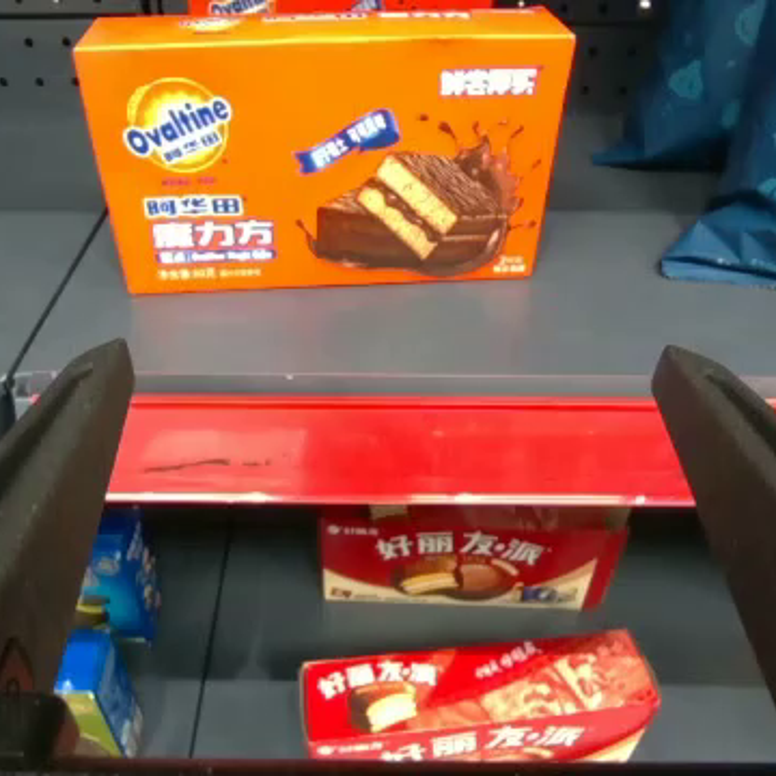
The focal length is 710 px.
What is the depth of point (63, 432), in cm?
10.1
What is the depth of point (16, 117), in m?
0.464
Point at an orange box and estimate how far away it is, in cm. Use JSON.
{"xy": [317, 147], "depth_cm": 26.8}
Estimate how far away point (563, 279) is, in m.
0.307
